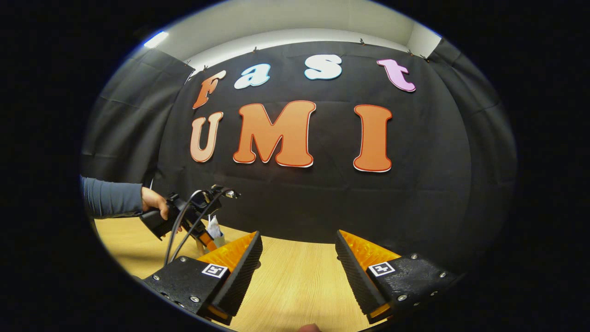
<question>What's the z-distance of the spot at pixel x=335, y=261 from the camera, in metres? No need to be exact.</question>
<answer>0.42 m.</answer>
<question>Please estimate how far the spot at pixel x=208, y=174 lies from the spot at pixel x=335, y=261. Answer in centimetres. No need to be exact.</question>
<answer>My estimate is 75 cm.</answer>
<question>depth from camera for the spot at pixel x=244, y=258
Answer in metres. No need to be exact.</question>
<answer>Close to 0.09 m.</answer>
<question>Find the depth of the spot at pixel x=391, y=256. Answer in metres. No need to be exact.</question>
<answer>About 0.08 m.</answer>
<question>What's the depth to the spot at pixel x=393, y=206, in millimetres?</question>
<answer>I'd say 466 mm.</answer>
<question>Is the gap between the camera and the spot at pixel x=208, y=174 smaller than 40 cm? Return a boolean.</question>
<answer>False</answer>
